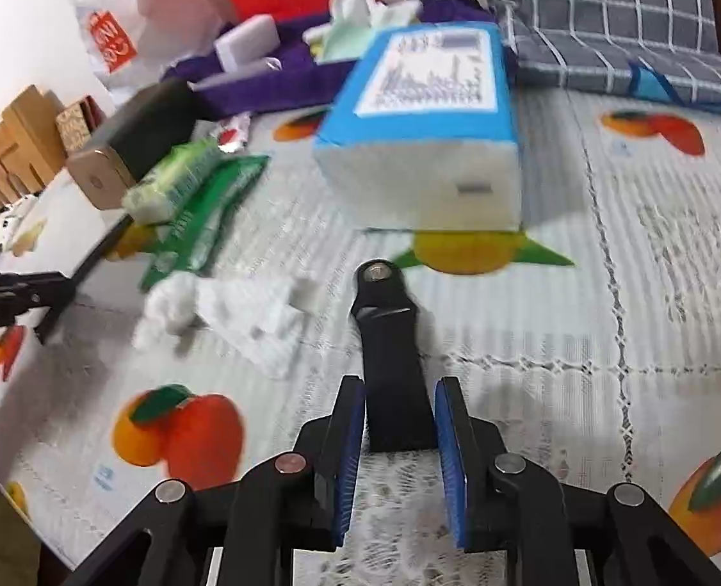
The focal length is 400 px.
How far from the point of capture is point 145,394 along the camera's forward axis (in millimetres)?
176

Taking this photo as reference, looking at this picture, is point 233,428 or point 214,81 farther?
point 214,81

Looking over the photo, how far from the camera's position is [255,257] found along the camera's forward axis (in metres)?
0.211

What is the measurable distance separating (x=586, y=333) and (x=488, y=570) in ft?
0.319

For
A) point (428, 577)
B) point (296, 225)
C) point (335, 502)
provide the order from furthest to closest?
point (296, 225)
point (428, 577)
point (335, 502)

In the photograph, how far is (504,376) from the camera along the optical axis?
139 millimetres

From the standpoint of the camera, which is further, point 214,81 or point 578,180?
point 214,81

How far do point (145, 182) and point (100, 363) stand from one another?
0.135 metres

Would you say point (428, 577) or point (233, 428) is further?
point (233, 428)

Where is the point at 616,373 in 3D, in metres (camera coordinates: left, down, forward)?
(-0.096, 0.031, 0.125)

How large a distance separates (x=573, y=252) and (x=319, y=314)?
12.0cm

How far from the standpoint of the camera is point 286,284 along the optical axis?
179 mm

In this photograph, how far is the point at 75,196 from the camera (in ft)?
1.207

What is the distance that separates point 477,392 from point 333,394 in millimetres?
56

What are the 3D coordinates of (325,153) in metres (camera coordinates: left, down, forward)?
(0.016, -0.060, 0.164)

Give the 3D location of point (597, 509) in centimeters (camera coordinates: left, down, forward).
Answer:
(-4.6, 4.4, 6.0)

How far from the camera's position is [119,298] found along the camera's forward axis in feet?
0.743

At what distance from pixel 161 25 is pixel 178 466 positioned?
0.538 meters

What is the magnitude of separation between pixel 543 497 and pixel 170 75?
0.512 m

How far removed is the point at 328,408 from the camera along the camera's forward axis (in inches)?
5.92

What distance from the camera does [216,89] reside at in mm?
317

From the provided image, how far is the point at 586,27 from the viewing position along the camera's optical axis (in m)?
0.285

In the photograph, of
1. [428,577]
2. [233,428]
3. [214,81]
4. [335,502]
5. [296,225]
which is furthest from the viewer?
[214,81]
